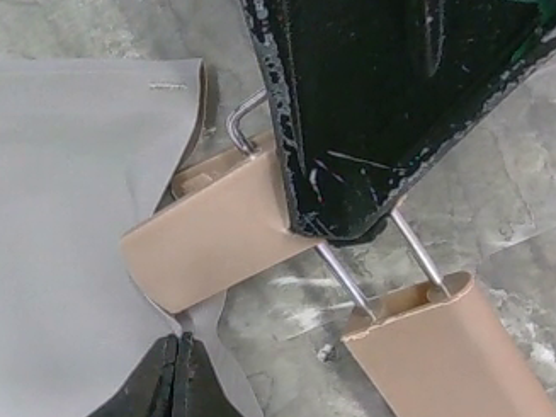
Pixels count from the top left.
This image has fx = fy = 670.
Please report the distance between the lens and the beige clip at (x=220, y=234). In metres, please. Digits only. 0.128
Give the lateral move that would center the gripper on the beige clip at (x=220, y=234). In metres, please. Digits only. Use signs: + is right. +0.009
